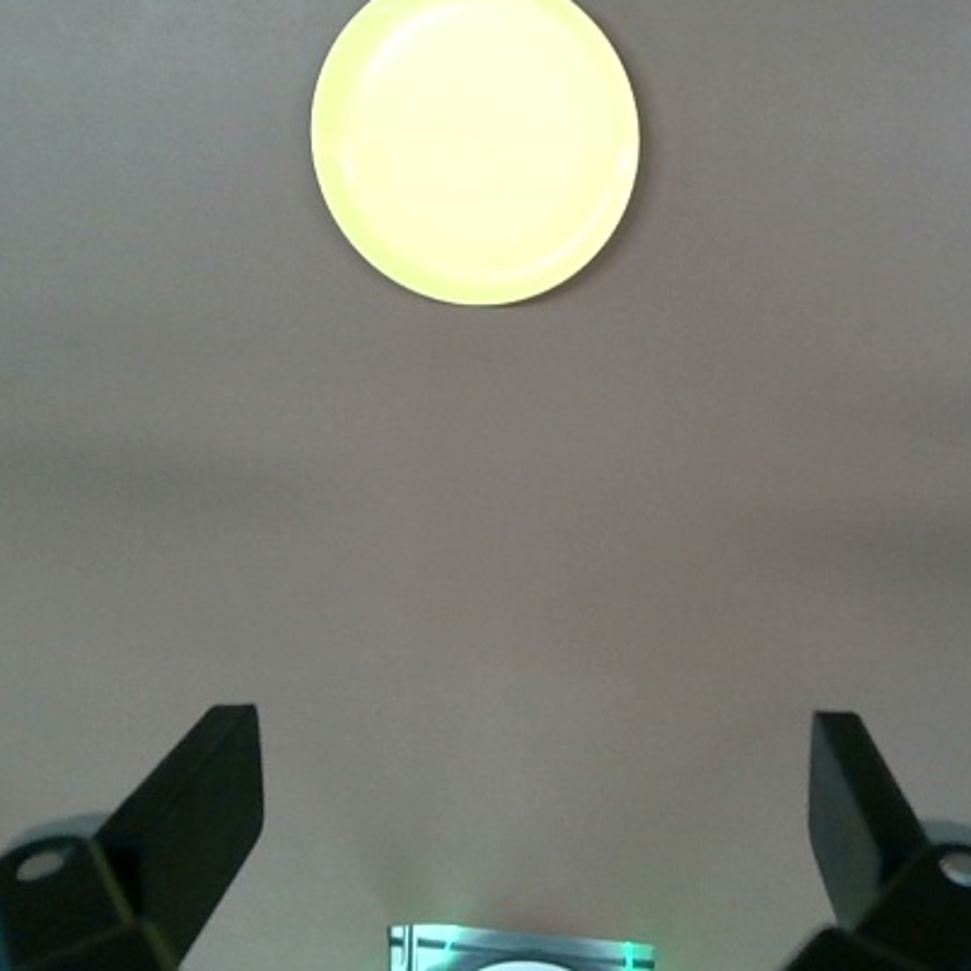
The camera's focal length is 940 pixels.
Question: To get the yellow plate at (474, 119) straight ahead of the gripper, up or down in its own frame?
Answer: Up

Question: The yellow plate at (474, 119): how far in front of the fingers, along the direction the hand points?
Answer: 396 millimeters

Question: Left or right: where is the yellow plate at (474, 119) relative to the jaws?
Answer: Left

